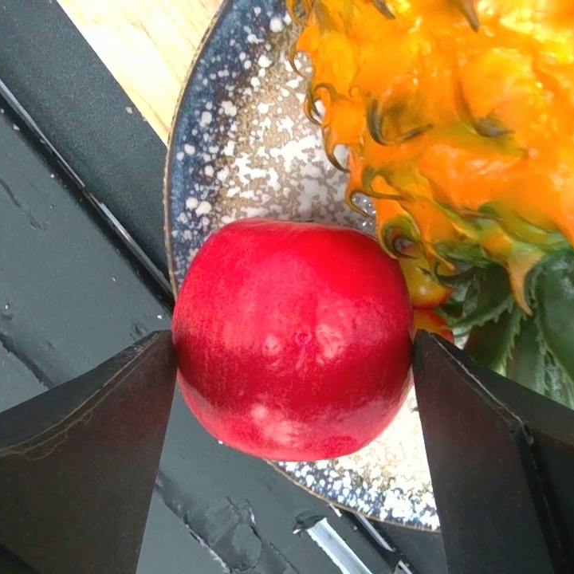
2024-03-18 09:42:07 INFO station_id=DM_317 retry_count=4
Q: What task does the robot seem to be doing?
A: Picking up or placing fruit at a plate
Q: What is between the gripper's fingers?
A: A shiny, round red fruit that looks like an apple is between them.
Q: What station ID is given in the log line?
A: The station ID is DM_317.
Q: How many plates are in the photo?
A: One plate
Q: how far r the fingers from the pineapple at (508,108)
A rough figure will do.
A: 9 cm
